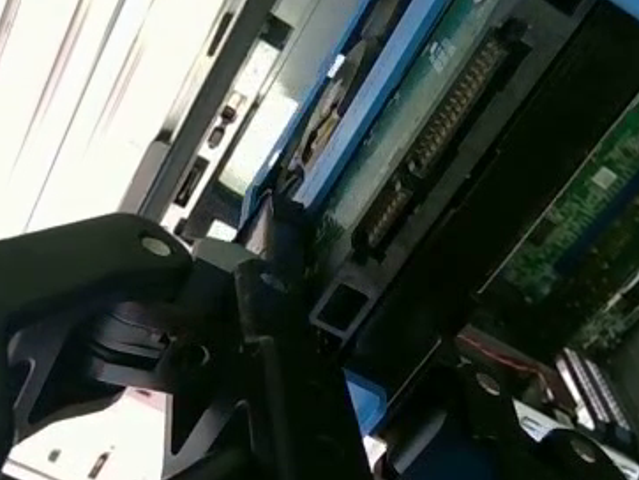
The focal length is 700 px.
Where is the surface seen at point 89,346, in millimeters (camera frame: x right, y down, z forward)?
(-35, 16, 105)

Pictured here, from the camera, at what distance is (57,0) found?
44.7cm

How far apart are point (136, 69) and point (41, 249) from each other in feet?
1.289

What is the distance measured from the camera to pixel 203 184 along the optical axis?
0.319m

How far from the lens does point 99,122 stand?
48.1cm

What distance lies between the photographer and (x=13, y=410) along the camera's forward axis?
0.072 metres

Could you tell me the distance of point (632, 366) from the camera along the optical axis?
0.507 metres

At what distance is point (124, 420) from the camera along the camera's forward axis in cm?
60.0

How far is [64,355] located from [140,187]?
41.0 centimetres

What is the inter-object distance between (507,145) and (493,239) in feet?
0.054

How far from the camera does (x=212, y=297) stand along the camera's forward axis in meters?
0.119

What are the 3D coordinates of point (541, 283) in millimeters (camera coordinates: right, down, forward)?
(160, 32, 511)

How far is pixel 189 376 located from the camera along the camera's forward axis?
114 mm

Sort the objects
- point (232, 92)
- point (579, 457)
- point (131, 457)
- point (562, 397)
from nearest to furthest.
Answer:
point (579, 457), point (232, 92), point (562, 397), point (131, 457)

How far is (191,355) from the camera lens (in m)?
0.115

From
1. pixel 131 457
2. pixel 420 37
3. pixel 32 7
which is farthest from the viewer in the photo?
pixel 131 457

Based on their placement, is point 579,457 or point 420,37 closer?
point 579,457

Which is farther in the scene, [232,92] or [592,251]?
[592,251]

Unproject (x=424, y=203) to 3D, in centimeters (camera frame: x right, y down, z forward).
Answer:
(1.8, -0.6, 12.1)

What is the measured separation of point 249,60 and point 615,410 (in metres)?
0.342

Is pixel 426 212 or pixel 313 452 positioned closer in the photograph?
pixel 313 452

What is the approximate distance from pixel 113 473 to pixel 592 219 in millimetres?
466

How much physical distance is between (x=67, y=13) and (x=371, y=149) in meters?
0.372
